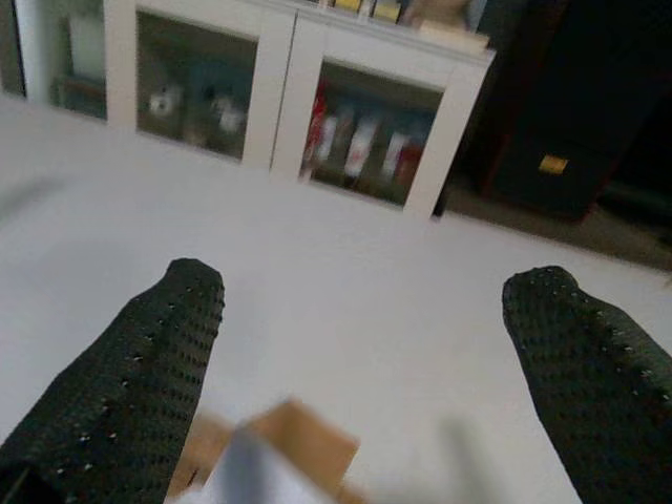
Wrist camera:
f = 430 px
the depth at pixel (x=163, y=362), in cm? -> 6.8 cm.
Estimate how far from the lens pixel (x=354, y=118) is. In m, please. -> 0.872 m.
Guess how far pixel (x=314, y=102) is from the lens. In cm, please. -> 83.4 cm.
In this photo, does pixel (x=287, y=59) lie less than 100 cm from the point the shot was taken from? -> Yes.
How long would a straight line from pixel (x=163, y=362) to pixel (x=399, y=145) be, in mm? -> 863 mm.
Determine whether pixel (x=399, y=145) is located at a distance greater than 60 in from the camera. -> No.
